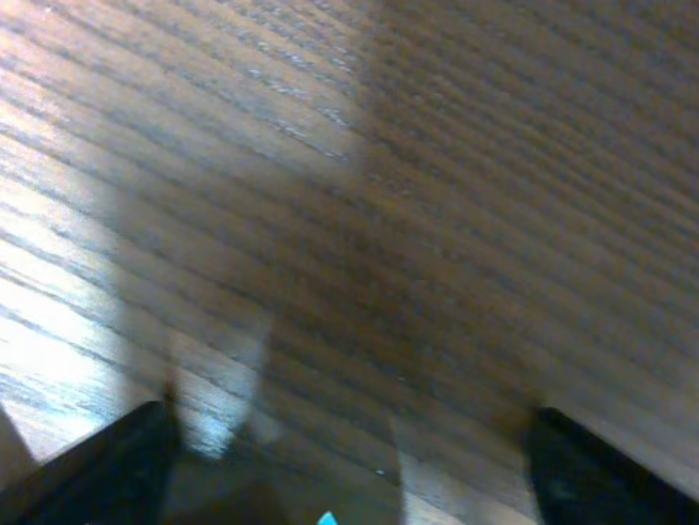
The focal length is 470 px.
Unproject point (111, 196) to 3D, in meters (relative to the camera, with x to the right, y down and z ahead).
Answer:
(-0.044, -0.012, 0.087)

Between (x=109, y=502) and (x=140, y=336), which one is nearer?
(x=109, y=502)

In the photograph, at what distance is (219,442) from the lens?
9.8cm

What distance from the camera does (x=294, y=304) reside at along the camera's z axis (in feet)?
0.30

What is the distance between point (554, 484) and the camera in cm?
8.2

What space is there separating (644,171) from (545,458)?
5.6 centimetres

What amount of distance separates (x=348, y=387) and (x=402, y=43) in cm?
6.5

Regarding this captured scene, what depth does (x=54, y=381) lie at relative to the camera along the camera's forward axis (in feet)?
0.31

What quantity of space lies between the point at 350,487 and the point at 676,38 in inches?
4.12

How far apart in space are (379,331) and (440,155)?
0.115 feet

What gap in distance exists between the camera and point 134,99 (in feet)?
0.27

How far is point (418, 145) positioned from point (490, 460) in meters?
0.07

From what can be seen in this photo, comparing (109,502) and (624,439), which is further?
(624,439)

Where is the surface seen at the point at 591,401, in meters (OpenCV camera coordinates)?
(0.049, 0.028, 0.095)

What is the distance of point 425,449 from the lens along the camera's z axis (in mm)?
98

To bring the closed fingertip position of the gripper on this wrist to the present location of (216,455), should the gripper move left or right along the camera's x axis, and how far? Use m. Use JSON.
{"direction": "left", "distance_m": 0.028}

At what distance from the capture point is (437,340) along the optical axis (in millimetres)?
92

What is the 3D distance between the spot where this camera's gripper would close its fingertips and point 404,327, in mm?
24

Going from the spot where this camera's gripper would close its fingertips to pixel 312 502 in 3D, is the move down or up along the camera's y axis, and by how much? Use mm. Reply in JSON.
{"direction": "down", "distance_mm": 17}

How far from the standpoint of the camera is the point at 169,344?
94 mm

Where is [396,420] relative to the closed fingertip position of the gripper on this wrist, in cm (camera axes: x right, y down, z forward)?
(1.0, -0.2, 0.1)

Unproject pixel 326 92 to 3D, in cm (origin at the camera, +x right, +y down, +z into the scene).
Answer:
(-0.4, -3.0, 8.3)

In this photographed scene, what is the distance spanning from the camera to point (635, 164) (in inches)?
3.34

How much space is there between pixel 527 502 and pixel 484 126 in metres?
0.08
